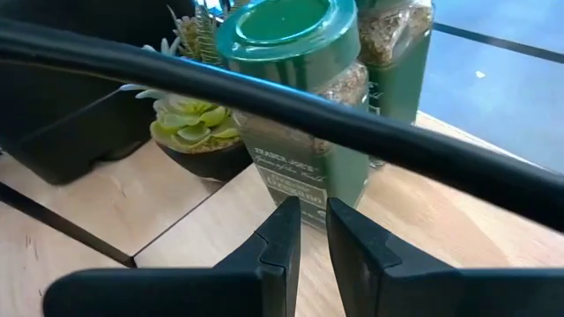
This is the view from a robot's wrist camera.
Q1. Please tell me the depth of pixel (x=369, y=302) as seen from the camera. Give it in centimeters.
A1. Around 6 centimeters.

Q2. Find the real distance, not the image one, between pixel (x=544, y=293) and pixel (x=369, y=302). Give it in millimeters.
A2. Just about 36 millimeters.

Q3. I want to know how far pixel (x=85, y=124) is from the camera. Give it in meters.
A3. The camera is 0.27 meters from pixel (x=85, y=124).

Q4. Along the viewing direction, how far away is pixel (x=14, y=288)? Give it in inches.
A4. I'd say 9 inches.

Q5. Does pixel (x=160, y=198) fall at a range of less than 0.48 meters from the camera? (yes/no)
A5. yes

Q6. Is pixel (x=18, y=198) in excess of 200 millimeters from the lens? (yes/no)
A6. no

